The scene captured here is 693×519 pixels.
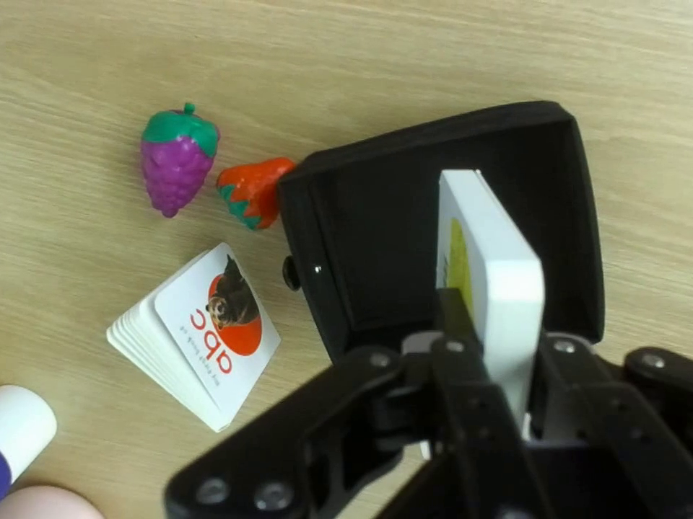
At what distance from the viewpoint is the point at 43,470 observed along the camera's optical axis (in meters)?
0.532

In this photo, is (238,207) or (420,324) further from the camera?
(420,324)

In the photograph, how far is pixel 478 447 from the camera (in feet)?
0.278

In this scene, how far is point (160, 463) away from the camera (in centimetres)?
50.2

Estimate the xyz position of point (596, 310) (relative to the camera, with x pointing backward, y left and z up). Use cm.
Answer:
(-29.7, -14.5, -3.0)

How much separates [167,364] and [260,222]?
102 mm

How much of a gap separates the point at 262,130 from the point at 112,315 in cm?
20.5

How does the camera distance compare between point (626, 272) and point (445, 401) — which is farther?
point (626, 272)

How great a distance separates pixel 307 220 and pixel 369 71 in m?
0.102

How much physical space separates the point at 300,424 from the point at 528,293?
63mm

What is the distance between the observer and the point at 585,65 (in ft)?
1.004

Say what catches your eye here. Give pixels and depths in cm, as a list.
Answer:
- abc book (203, 339): 33.4 cm

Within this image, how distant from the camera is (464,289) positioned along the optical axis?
6.13 inches

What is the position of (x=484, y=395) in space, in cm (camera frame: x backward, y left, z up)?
(-9.9, -2.6, -2.6)

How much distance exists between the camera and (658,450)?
0.082 meters

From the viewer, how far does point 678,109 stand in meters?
0.305

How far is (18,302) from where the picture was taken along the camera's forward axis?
45.8cm
